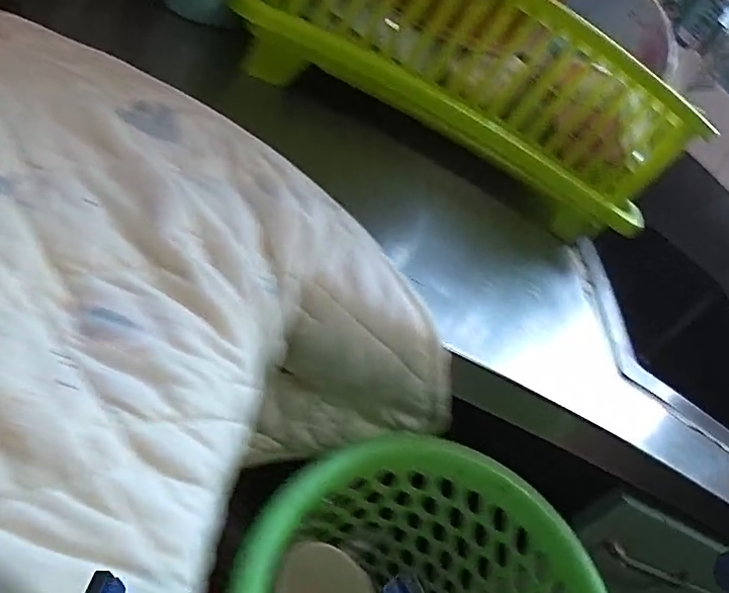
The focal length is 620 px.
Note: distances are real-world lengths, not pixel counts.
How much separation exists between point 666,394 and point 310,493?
332 mm

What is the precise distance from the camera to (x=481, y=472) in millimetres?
390

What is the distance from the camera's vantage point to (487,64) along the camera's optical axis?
1.527 feet

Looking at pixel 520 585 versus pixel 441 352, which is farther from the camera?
pixel 520 585

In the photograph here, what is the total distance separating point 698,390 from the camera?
32.67 inches

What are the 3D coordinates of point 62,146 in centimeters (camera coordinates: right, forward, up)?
(-15.1, 29.2, 8.5)

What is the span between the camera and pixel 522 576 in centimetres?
40.5

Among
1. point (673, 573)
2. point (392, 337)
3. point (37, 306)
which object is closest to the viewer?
point (37, 306)

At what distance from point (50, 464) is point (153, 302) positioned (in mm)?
89

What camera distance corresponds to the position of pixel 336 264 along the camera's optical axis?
33.2cm

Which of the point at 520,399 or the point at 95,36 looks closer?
the point at 520,399

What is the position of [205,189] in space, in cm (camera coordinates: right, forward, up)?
(-8.0, 31.5, 5.7)

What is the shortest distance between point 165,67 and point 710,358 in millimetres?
817

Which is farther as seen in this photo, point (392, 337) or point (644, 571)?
point (644, 571)

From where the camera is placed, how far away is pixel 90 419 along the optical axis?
0.635ft

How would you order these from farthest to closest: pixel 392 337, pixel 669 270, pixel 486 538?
1. pixel 669 270
2. pixel 486 538
3. pixel 392 337

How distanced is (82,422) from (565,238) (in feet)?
1.59

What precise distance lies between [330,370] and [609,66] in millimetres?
328

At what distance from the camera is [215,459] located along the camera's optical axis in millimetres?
222

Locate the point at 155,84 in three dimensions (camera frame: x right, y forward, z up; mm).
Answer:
(-133, 389, 148)

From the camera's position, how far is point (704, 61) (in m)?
0.75

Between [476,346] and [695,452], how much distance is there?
24.1cm

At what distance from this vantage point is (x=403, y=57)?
0.47 m
